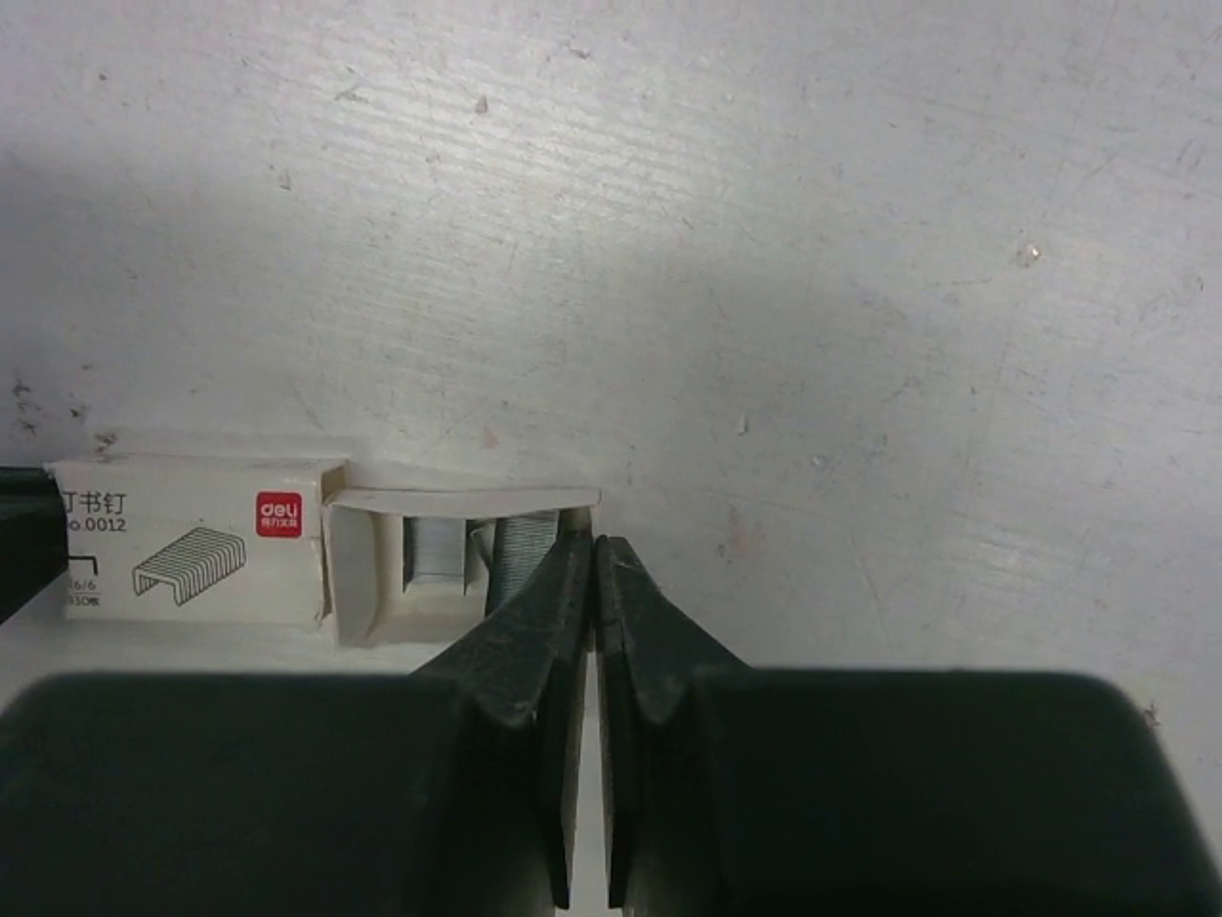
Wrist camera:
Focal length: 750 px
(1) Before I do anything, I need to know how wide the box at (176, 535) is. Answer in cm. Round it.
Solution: About 3 cm.
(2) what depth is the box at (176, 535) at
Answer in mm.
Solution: I'd estimate 139 mm.
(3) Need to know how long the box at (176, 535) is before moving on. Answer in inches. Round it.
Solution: I'd say 2 in.
